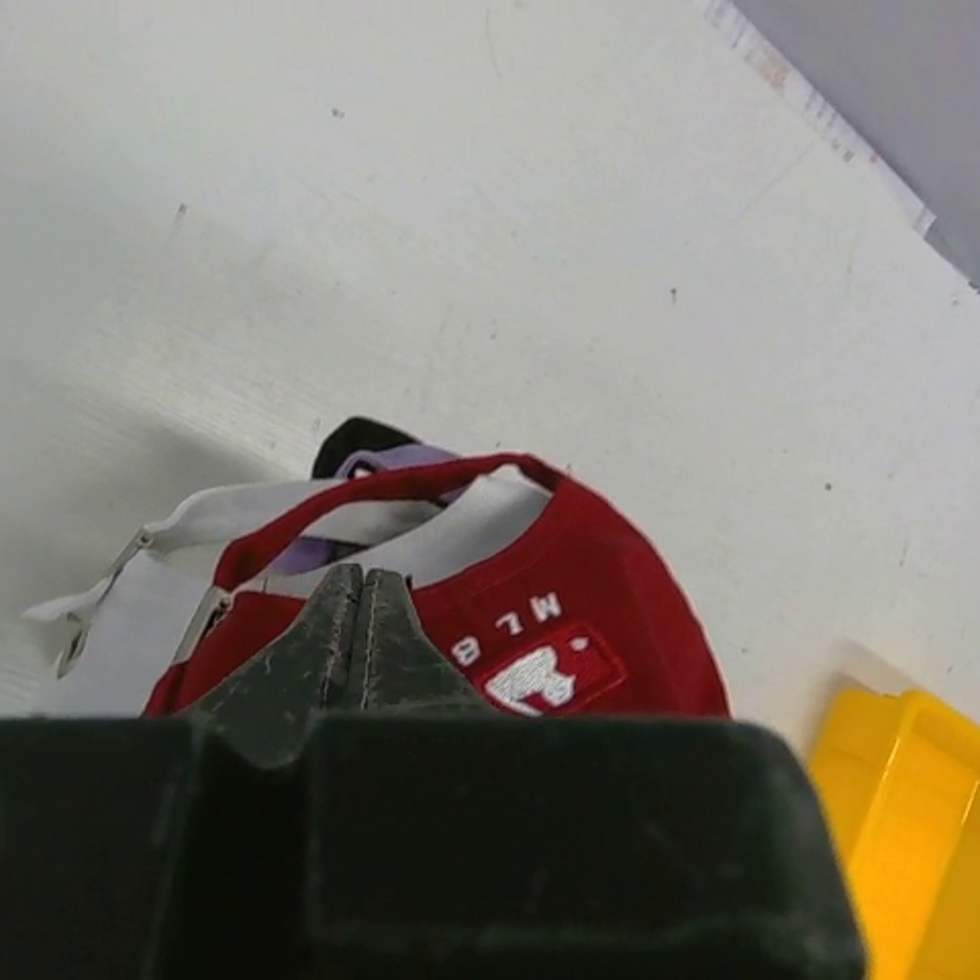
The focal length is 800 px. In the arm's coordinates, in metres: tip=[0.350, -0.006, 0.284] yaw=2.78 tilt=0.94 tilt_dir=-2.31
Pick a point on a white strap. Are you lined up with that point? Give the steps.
White strap: at (137, 582)
Spot straight below the gripper: (264, 555)
Gap right in the picture ≈ -0.026 m
Gap up in the picture ≈ -0.011 m
Picture right, in the arm's axes = (cos(yaw), sin(yaw)) = (cos(2.78), sin(2.78)) = (-0.935, 0.354)
Picture up, in the arm's axes = (-sin(yaw), cos(yaw)) = (-0.354, -0.935)
Move = gap right × picture right + gap up × picture up = -0.026 × (-0.935, 0.354) + (-0.011) × (-0.354, -0.935) = (0.028, 0.001) m
New position = tip + move = (0.350, -0.006) + (0.028, 0.001) = (0.378, -0.005) m
Distance to move = √(0.028² + 0.001²) = 0.028 m
Lined up (within 0.02 m)? 0.028 ≥ 0.02, so no
